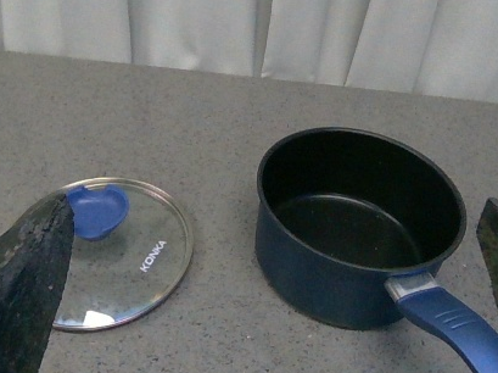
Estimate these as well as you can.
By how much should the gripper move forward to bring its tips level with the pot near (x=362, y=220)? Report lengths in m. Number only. 0.291
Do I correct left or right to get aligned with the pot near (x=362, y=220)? right
